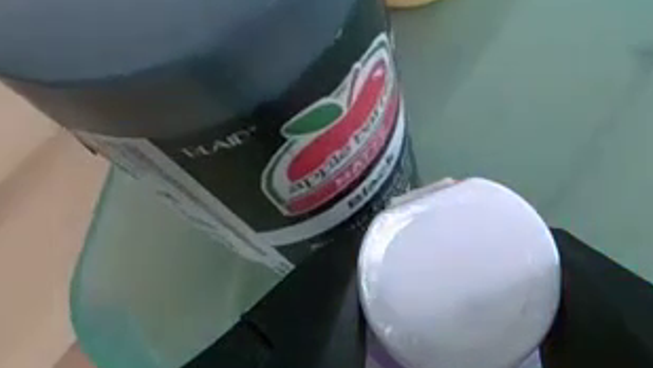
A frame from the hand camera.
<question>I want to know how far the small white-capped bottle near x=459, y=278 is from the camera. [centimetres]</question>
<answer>9.2</answer>
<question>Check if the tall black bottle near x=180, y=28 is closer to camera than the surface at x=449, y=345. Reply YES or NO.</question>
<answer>YES.</answer>
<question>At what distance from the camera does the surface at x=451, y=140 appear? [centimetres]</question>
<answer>20.1</answer>
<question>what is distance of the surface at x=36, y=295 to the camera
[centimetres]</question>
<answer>21.1</answer>
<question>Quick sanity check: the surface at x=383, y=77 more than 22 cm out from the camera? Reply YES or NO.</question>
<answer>NO.</answer>
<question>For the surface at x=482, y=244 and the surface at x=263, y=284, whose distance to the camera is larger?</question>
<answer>surface at x=263, y=284</answer>
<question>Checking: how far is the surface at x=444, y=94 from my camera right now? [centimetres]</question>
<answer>20.6</answer>
